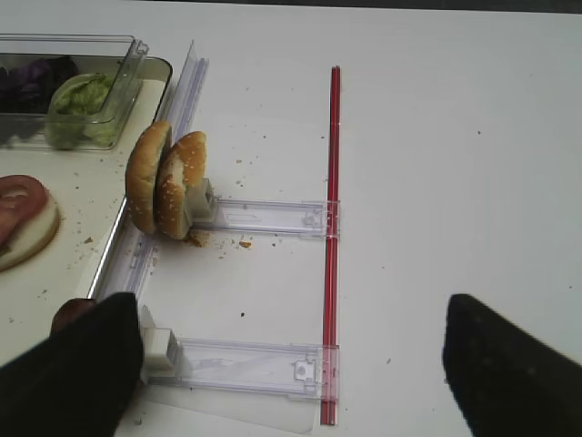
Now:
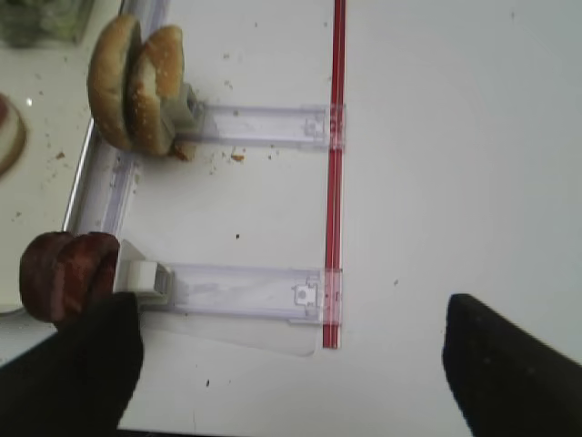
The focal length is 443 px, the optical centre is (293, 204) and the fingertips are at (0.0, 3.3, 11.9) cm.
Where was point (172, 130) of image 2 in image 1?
[190, 219]
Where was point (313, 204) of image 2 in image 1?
[311, 286]
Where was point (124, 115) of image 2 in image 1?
[153, 200]
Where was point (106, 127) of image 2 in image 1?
[137, 210]
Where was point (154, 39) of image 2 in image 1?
[183, 141]
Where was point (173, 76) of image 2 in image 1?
[197, 169]
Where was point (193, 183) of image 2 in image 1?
[204, 266]
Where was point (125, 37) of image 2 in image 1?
[162, 137]
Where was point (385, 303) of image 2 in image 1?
[379, 380]
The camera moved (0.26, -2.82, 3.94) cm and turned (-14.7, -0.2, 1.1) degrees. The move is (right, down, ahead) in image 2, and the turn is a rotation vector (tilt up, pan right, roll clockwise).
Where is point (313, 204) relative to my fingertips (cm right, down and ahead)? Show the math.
In image 1: (311, 286)
Lens distortion: small
Without the rotation = (311, 286) rotated by (14.7, 0.2, -1.1) degrees = (313, 171)
Disparity in y = 171 - 204 = -33 px
Pixels from centre = 171 - 204 = -33 px
Depth = (focal length * move down - pixels from centre * move ahead) / disparity = (443 * (-2.82) - (-33) * 3.94) / (-33) = (-1249.26 - (-130.02)) / (-33) = -1119.24 / (-33) = 33.9 cm
Right of the camera = (x - centre x) * depth / focal length = (313 - 293) * 33.9 / 443 = 1.5 cm
Down from the camera = (y - centre y) * depth / focal length = (204 - 204) * 33.9 / 443 = 0.0 cm
Offset = (right, down, depth) - fingertips = (1.5, 0.0, 33.9) - (0.0, 3.3, 11.9) = (1.5, -3.3, 22.0) cm
Between the fingers? no
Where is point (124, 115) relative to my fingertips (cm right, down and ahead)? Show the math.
In image 1: (153, 200)
Lens distortion: small
Without the rotation = (153, 200) rotated by (14.7, 0.2, -1.1) degrees = (149, 86)
Disparity in y = 86 - 115 = -29 px
Pixels from centre = 86 - 204 = -118 px
Depth = (focal length * move down - pixels from centre * move ahead) / disparity = (443 * (-2.82) - (-118) * 3.94) / (-29) = (-1249.26 - (-464.92)) / (-29) = -784.34 / (-29) = 27.0 cm
Right of the camera = (x - centre x) * depth / focal length = (124 - 293) * 27.0 / 443 = -10.3 cm
Down from the camera = (y - centre y) * depth / focal length = (115 - 204) * 27.0 / 443 = -5.4 cm
Offset = (right, down, depth) - fingertips = (-10.3, -5.4, 27.0) - (0.0, 3.3, 11.9) = (-10.3, -8.7, 15.1) cm
Between the fingers? no
